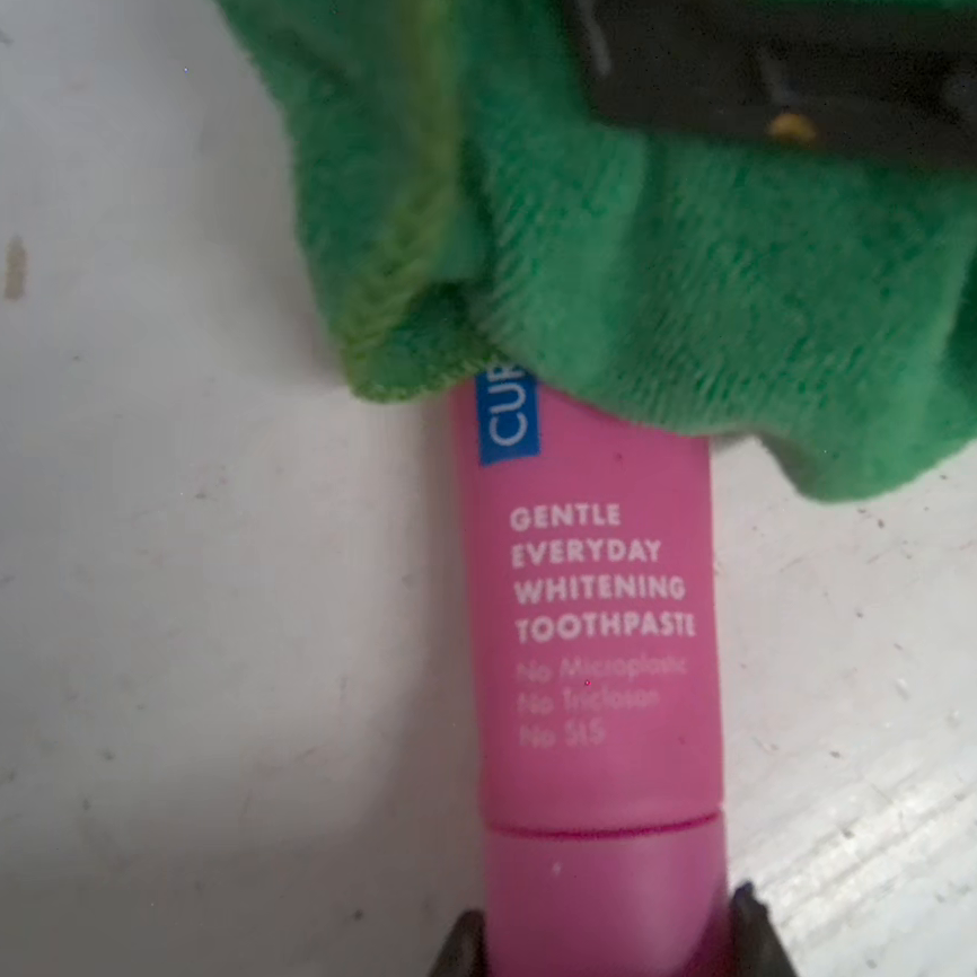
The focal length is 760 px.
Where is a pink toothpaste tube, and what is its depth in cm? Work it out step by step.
Location: (589, 494)
Endpoints: (480, 727), (720, 713)
Span in the image = √((720 - 480)² + (727 - 713)²) = 240 px
True span ≈ 2.8 cm
Distance from the camera = focal length · true span / span in the image = 760 · 2.8 / 240 = 8.9 cm
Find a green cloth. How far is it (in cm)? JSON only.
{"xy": [852, 310], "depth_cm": 6.4}
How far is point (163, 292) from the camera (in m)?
0.102
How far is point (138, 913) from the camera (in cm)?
9.2
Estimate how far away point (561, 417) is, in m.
0.085
